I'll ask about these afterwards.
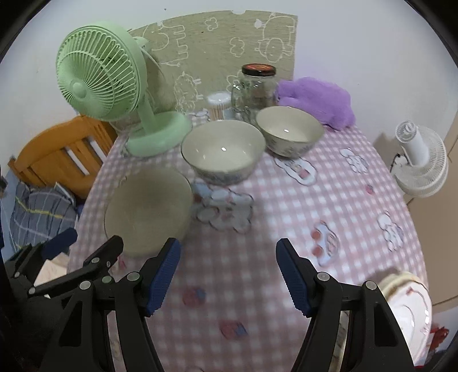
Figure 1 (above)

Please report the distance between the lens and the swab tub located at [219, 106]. Looking through the camera, the swab tub located at [219, 106] is about 34.5 centimeters away.
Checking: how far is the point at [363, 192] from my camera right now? The camera sees the point at [363, 192] at a depth of 26.6 centimeters.
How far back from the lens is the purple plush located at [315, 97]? The camera is separated from the purple plush located at [315, 97] by 33.3 centimeters.
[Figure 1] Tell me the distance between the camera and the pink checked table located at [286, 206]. The z-distance from the camera to the pink checked table located at [286, 206] is 26.4 centimeters.
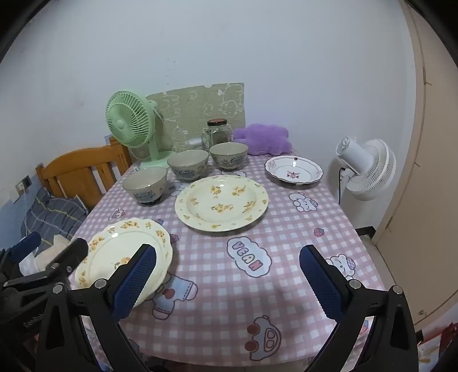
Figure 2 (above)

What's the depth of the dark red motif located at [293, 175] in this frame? From the look of it, the dark red motif located at [293, 175] is 50.2 centimeters from the camera.
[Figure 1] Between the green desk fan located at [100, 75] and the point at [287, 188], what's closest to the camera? Comparing the green desk fan located at [100, 75] and the point at [287, 188], the smaller distance from the camera belongs to the green desk fan located at [100, 75].
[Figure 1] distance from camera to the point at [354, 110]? The estimated depth of the point at [354, 110] from the camera is 42.5 centimeters.
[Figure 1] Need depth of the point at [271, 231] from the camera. The photo places the point at [271, 231] at a depth of 24.4 centimeters.
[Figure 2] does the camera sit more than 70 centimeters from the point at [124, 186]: no
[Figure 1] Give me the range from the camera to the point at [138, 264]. The point at [138, 264] appears at a camera distance of 22.5 centimeters.
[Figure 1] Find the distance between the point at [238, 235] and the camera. The estimated depth of the point at [238, 235] from the camera is 24.5 centimeters.
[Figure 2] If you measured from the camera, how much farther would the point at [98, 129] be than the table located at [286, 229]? The point at [98, 129] is more remote from the camera than the table located at [286, 229] by 32.1 centimeters.
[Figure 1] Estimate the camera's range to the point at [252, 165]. The point at [252, 165] is at a depth of 23.3 centimeters.
